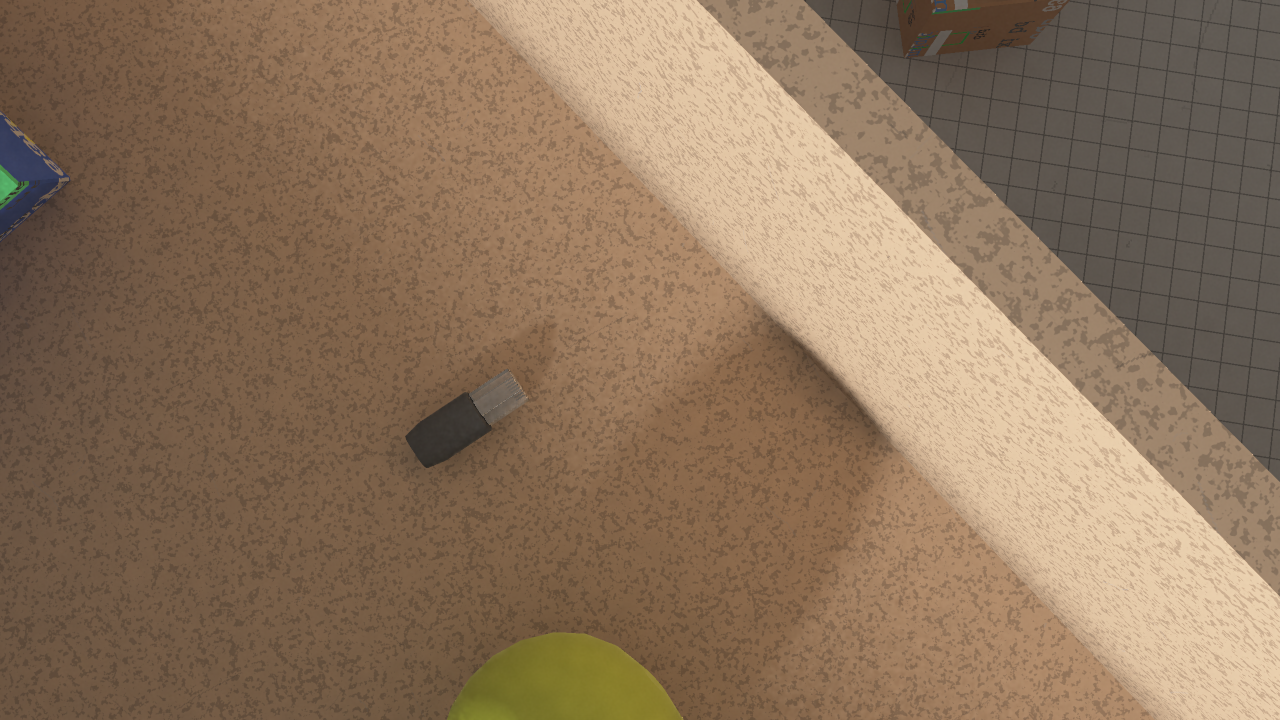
**I'm trying to figure out if the spot at pixel column 843, row 350 or the spot at pixel column 865, row 214 is closer to the camera. Which?
(1) the spot at pixel column 865, row 214
(2) the spot at pixel column 843, row 350**
1

**Taking the spot at pixel column 883, row 288 as the closer one, how much farther is the spot at pixel column 1212, row 403?
(1) 0.123 m
(2) 0.245 m**
1

**Which of the spot at pixel column 1119, row 465 and the spot at pixel column 525, row 309 is at the greater distance from the camera?
(1) the spot at pixel column 1119, row 465
(2) the spot at pixel column 525, row 309**
2

**What's the depth to the plug at column 465, row 419?
(1) 0.166 m
(2) 0.342 m
(3) 0.706 m**
2

